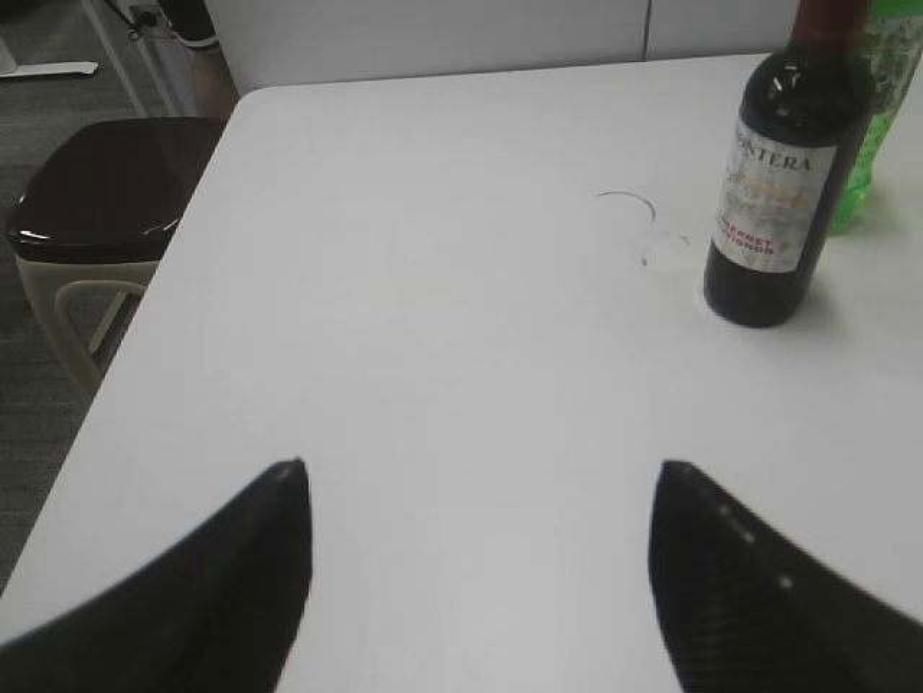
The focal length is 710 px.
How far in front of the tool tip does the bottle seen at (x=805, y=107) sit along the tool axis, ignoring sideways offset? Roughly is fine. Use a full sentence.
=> In the pointing direction, the distance still to close between the jaws and the bottle seen at (x=805, y=107) is 24 cm.
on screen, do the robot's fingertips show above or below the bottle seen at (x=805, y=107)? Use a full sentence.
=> The robot's fingertips appear below the bottle seen at (x=805, y=107) in the frame.
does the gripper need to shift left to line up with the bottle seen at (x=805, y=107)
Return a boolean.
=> false
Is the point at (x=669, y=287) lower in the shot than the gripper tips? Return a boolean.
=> False.
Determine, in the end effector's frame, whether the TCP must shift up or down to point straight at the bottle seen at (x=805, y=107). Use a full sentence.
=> To aim directly at the bottle seen at (x=805, y=107), the end effector must shift, in its own frame, up.
